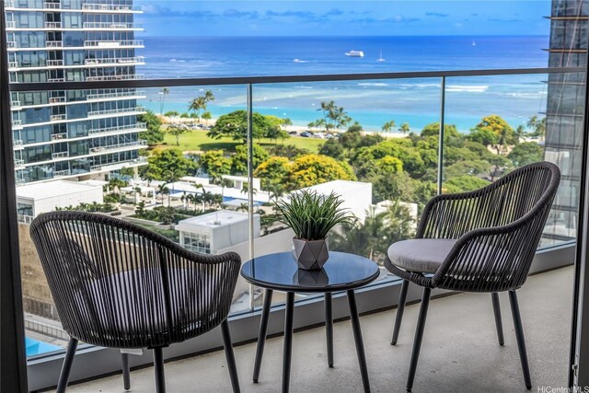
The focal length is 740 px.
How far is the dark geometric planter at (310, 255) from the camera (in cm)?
268.4
